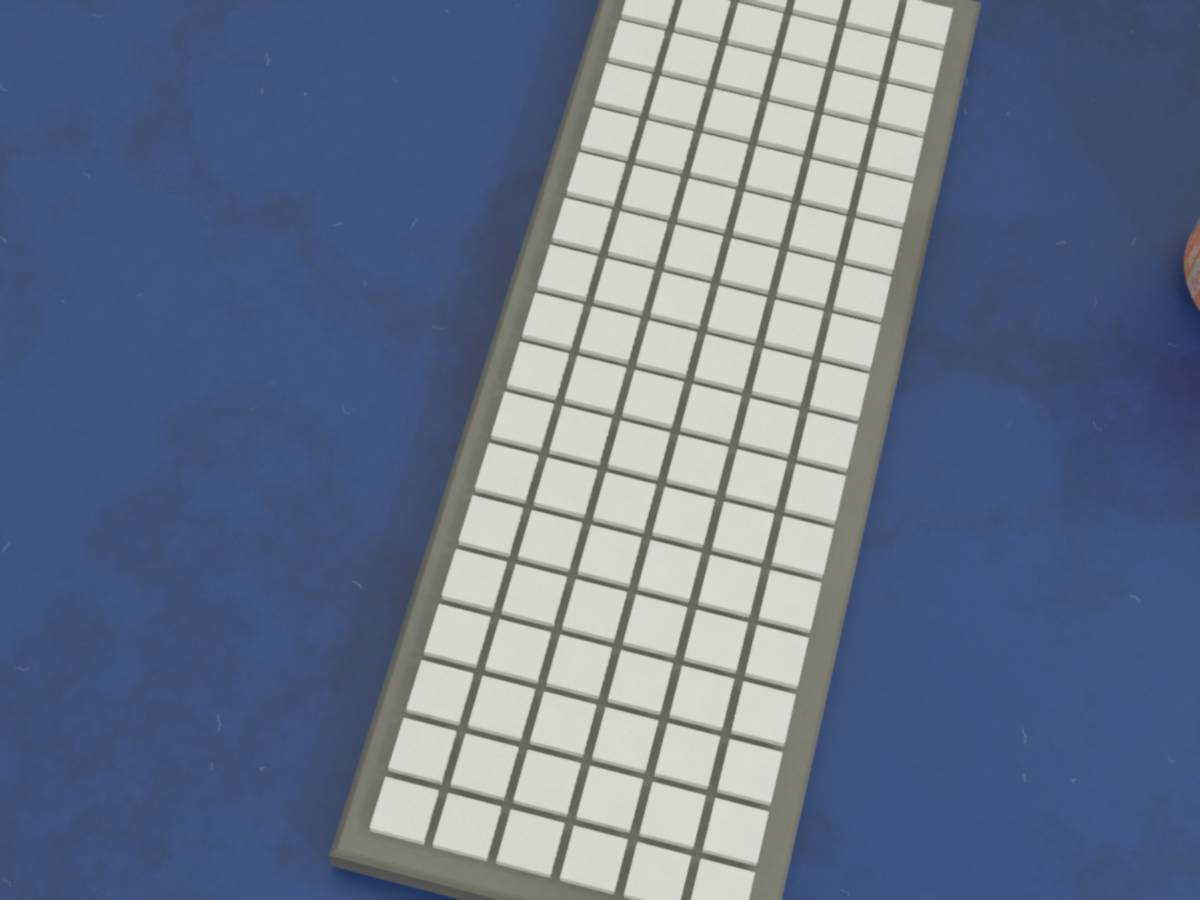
Prompt: Where along the depth axis is the keyboard at column 667, row 461, counting from the camera? Give it in m. Answer in a sentence.
Response: The image puts the keyboard at column 667, row 461 at a depth of 0.756 m.

Prompt: What is the direct line distance between the surface at column 783, row 355 and the surface at column 721, row 867? Give it in m. Answer in a sentence.
Response: From the surface at column 783, row 355 to the surface at column 721, row 867 it is 0.172 m.

Prompt: Say how far the surface at column 612, row 675 is from the keyboard at column 667, row 461. Give it in m. Answer in a sentence.
Response: Between the surface at column 612, row 675 and the keyboard at column 667, row 461, the distance is 0.075 m.

Prompt: Find the distance between the surface at column 612, row 675 and the camera. Give it in m. Answer in a sentence.
Response: The camera's distance to the surface at column 612, row 675 comes out to 0.722 m.

Prompt: What is the distance between the camera and the surface at column 511, row 696? Give it in m. Answer in a sentence.
Response: The camera sees the surface at column 511, row 696 at a depth of 0.714 m.

Prompt: How far away from the viewer does the surface at column 445, row 201 sit? Give it in m. Answer in a sentence.
Response: The estimated depth of the surface at column 445, row 201 from the camera is 0.812 m.

Prompt: Which object, the surface at column 875, row 97 or the surface at column 721, row 867, has more distance to the camera? Answer in a sentence.
Response: Of the surface at column 875, row 97 and the surface at column 721, row 867, the camera is farther from the surface at column 875, row 97.

Prompt: So how far away from us is the surface at column 783, row 355 in this picture? Give it in m. Answer in a sentence.
Response: The z-distance from the camera to the surface at column 783, row 355 is 0.772 m.

